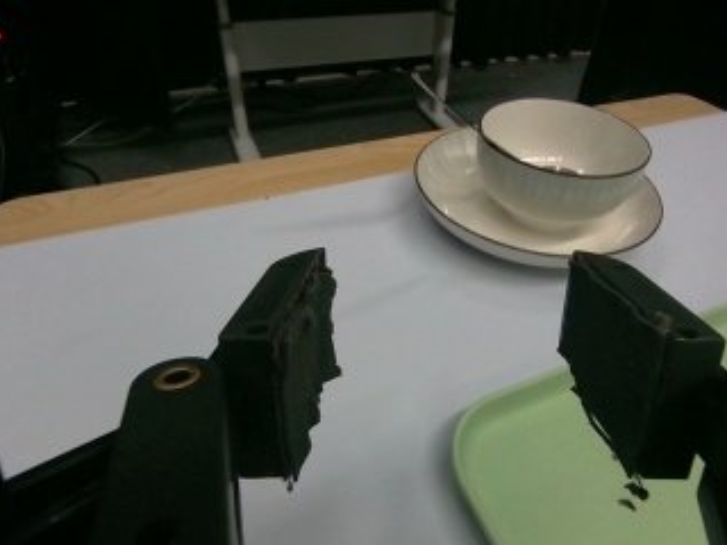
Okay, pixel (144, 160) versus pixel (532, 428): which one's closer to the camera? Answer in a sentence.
Pixel (532, 428) is the nearer one.
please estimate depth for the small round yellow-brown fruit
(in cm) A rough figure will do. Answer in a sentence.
There isn't a small round yellow-brown fruit in this view.
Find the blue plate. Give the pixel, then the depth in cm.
I don't see a blue plate.
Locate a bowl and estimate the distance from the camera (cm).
(564, 144), 37 cm
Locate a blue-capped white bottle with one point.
There isn't a blue-capped white bottle in this view.
